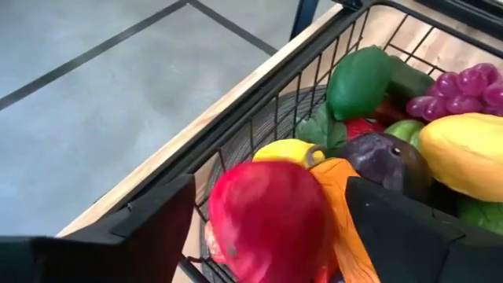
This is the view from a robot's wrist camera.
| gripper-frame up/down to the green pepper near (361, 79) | up: 33 mm |
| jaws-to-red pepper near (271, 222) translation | left: 2 mm / down: 15 mm / back: 4 mm |
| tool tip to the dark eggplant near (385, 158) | 101 mm |
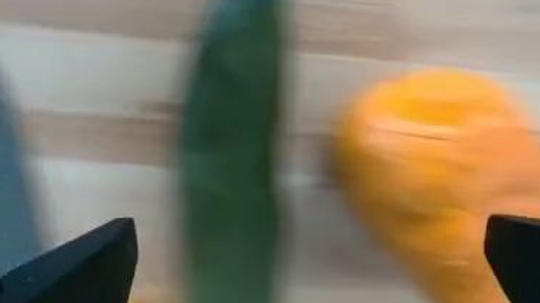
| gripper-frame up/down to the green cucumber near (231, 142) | up: 10 mm |
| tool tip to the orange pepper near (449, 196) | 44 mm |
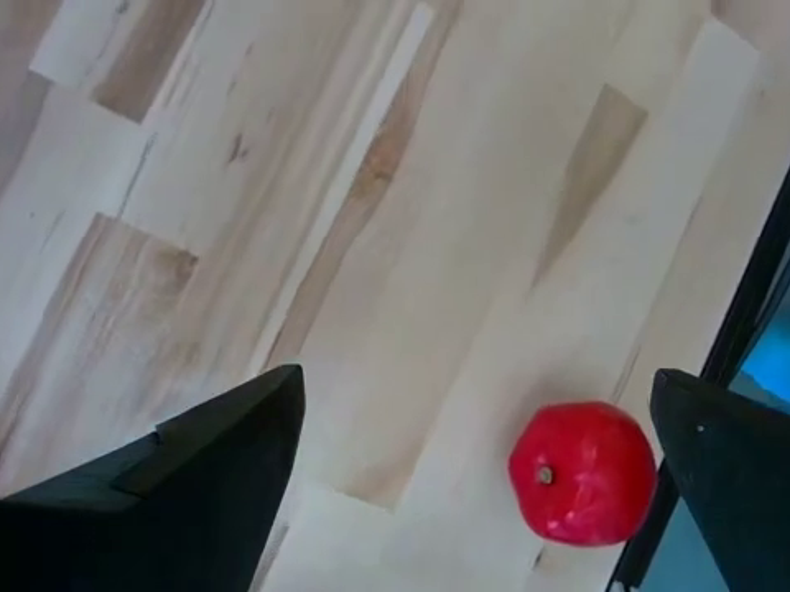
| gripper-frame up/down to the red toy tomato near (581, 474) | down: 92 mm |
